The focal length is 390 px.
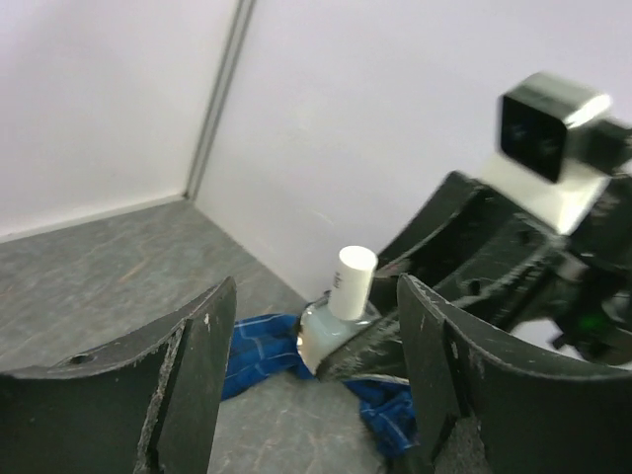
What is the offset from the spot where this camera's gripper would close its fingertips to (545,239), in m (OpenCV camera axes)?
(0.103, -0.018, 0.024)

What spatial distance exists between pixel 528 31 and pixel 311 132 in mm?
411

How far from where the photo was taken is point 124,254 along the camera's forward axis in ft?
2.44

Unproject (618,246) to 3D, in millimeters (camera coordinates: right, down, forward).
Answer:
(171, 5, 221)

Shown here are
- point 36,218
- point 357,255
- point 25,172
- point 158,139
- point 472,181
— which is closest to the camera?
point 357,255

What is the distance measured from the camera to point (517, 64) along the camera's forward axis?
594 mm

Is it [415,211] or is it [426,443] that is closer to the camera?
[426,443]

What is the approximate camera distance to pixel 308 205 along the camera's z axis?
0.85 m

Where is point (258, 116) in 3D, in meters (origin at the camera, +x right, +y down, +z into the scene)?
(-0.140, -0.269, 0.849)

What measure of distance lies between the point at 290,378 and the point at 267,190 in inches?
16.65

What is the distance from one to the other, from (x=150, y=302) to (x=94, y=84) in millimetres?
384

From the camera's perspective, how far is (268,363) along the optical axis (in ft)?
2.14

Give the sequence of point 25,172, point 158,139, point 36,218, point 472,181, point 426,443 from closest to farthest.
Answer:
point 426,443 → point 472,181 → point 25,172 → point 36,218 → point 158,139

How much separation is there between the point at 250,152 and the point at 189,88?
18.3 centimetres

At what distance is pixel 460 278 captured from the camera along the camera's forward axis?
184 mm

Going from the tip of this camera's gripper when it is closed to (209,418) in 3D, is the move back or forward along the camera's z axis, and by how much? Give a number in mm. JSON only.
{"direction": "back", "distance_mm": 37}

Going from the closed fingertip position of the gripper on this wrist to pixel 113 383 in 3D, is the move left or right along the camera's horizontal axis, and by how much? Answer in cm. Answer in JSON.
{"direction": "left", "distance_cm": 3.2}

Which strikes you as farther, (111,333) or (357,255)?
(111,333)

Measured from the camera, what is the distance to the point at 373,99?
0.72 meters

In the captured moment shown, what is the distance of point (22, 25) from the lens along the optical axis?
52.2 cm

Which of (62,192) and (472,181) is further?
(62,192)

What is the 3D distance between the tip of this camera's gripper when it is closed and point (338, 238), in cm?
68.6

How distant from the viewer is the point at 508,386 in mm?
62

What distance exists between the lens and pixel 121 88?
69.1 centimetres

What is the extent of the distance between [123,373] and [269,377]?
634mm

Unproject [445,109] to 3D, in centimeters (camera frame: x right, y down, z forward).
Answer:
(21.3, -22.2, 66.1)

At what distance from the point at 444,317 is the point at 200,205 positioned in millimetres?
953
